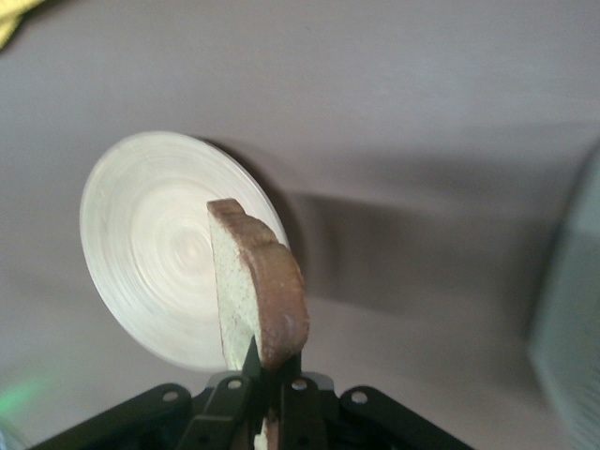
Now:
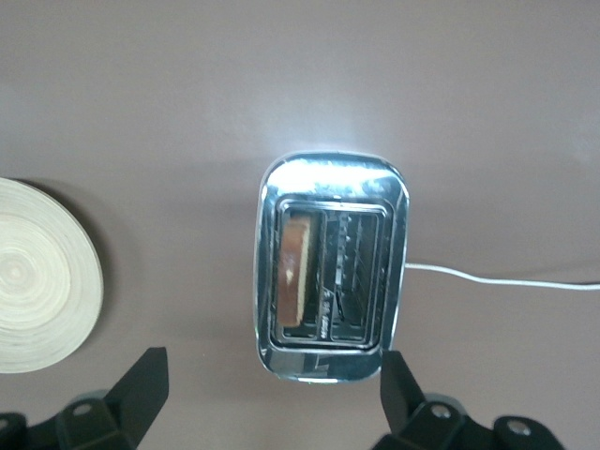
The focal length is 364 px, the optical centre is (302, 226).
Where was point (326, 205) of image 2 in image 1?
out of view
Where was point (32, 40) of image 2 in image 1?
out of view
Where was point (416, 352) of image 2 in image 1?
out of view
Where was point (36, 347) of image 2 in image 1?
[206, 340]
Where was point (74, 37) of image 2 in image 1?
out of view
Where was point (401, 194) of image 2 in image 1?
out of view
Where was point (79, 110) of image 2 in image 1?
[284, 44]
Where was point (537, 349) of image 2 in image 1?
out of view
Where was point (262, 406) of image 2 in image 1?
out of view
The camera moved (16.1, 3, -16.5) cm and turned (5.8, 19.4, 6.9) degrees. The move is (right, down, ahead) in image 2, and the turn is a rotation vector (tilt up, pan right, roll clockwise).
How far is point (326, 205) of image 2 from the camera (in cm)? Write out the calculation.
Same point in image 1: out of view, so can't triangulate
Estimated depth ≈ 36.2 cm
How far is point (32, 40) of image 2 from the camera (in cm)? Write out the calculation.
Same point in image 1: out of view, so can't triangulate
Estimated depth ≈ 50.6 cm
